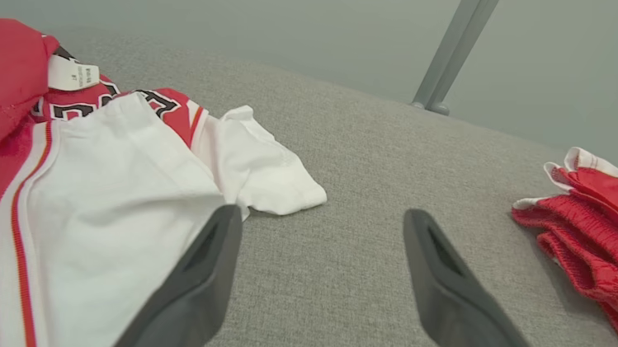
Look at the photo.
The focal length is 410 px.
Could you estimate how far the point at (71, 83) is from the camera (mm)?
Somewhere near 248 mm.
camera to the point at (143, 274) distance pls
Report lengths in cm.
17.2 cm.
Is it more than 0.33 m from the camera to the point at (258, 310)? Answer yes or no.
no
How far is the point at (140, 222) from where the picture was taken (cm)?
It's 18.0 cm away.
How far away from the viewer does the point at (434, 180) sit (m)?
0.322 m or so.
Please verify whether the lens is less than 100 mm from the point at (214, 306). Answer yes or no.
yes
